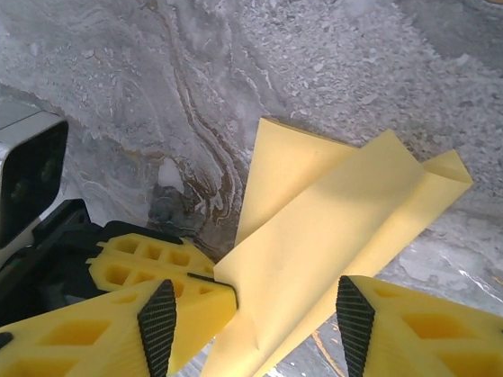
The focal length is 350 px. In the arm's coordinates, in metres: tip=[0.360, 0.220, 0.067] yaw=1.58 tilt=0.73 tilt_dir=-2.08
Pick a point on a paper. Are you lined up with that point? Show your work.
Paper: at (332, 210)
Spot straight below the gripper: (336, 244)
Offset right in the picture: about -0.002 m
Offset up in the picture: about 0.013 m
Picture right, in the arm's axes = (cos(yaw), sin(yaw)) = (cos(1.58), sin(1.58)) = (-0.009, 1.000)
Picture up, in the arm's axes = (-sin(yaw), cos(yaw)) = (-1.000, -0.009)
Move = offset right * picture right + offset up * picture up = -0.002 * (-0.009, 1.000) + 0.013 * (-1.000, -0.009) = (-0.013, -0.002) m
Goal = tip + move = (0.360, 0.220) + (-0.013, -0.002) = (0.347, 0.218) m
Distance to move = sqrt((-0.013)^2 + (-0.002)^2) = 0.013 m
Lined up (within 0.02 m)? 0.013 < 0.02, so yes
